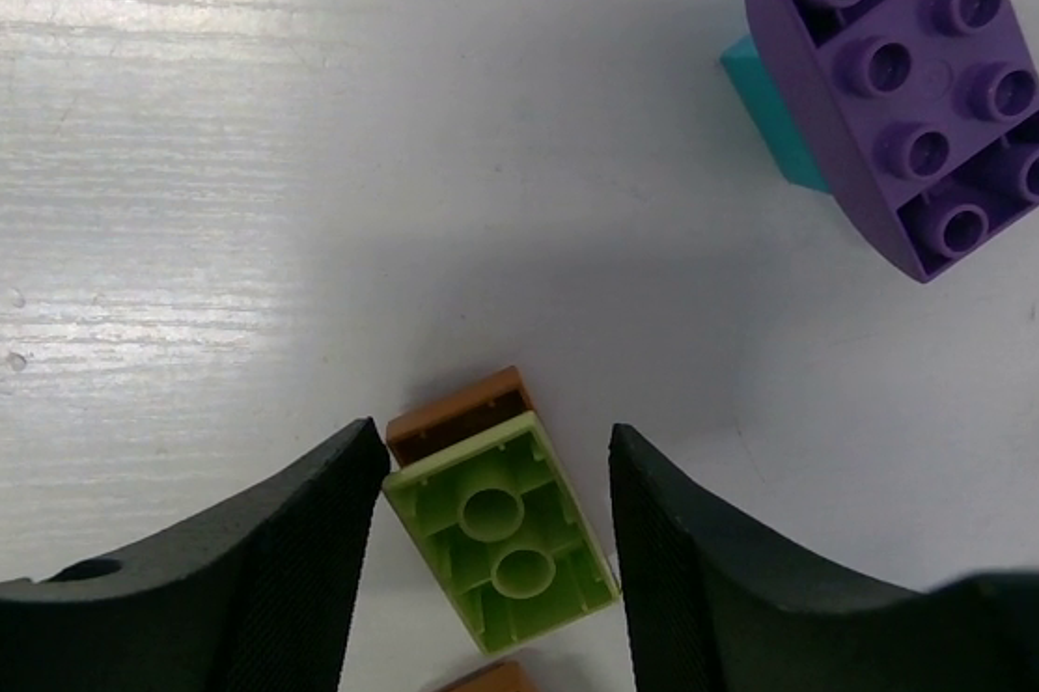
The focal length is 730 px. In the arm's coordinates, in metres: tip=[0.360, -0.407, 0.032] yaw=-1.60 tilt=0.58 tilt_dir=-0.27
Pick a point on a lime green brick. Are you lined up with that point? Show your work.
Lime green brick: pixel (487, 508)
Going straight down, the gripper lands at: (490, 432)
Error right in the image ≈ -0.003 m
Error up in the image ≈ -0.007 m
Image right, in the arm's axes = (cos(yaw), sin(yaw)) = (cos(-1.60), sin(-1.60)) = (-0.029, -1.000)
Image up, in the arm's axes = (-sin(yaw), cos(yaw)) = (1.000, -0.029)
Move = error right · image right + error up · image up = -0.003 · (-0.029, -1.000) + (-0.007) · (1.000, -0.029) = (-0.007, 0.003) m
New position = tip + move = (0.360, -0.407) + (-0.007, 0.003) = (0.353, -0.404) m
Length of the move = √((-0.007)² + 0.003²) = 0.008 m
Lined up (within 0.02 m)? 0.008 < 0.02, so yes
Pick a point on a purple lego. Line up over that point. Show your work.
Purple lego: pixel (885, 28)
Going straight down, the gripper lands at: (490, 432)
Error right in the image ≈ 0.058 m
Error up in the image ≈ 0.076 m
Image right, in the arm's axes = (cos(yaw), sin(yaw)) = (cos(-1.60), sin(-1.60)) = (-0.029, -1.000)
Image up, in the arm's axes = (-sin(yaw), cos(yaw)) = (1.000, -0.029)
Move = error right · image right + error up · image up = 0.058 · (-0.029, -1.000) + 0.076 · (1.000, -0.029) = (0.074, -0.060) m
New position = tip + move = (0.360, -0.407) + (0.074, -0.060) = (0.434, -0.467) m
Length of the move = √(0.074² + (-0.060)²) = 0.095 m
Lined up before the move (within 0.02 m)? 0.095 ≥ 0.02, so no
